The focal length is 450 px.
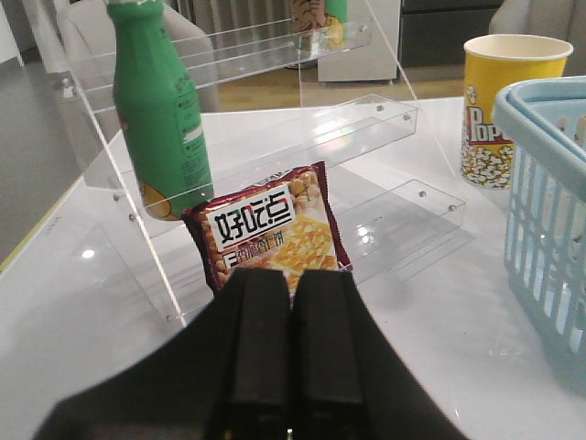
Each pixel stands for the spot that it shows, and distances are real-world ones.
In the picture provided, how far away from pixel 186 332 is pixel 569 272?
33.4 cm

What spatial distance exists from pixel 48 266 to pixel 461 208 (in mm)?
500

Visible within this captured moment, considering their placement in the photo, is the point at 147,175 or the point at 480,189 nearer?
the point at 147,175

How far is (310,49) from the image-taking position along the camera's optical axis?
513 mm

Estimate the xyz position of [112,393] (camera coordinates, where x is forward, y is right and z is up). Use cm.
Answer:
(6.6, -2.7, -2.8)

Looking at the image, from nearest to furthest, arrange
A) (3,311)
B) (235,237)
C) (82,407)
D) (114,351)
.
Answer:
(82,407) → (235,237) → (114,351) → (3,311)

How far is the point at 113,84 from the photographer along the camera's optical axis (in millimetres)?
364

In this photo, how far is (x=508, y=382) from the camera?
358mm

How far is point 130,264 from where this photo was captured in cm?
51.9

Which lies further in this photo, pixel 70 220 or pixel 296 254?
pixel 70 220

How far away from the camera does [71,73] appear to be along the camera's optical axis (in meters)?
0.408

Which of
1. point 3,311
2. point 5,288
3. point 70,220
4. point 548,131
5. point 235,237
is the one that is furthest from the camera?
point 70,220

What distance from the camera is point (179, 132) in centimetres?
36.5

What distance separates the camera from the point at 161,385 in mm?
69

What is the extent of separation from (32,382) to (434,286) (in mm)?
378

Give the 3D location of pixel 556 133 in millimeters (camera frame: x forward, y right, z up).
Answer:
(309, 179, 45)

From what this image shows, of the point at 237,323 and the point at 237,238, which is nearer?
the point at 237,323

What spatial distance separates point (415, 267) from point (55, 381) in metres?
0.357

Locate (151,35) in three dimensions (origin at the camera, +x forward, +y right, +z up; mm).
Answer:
(336, -106, 122)

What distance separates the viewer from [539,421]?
0.330m

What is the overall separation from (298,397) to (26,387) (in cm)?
40.2

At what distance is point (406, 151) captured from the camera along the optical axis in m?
0.731

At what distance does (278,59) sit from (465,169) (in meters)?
0.311
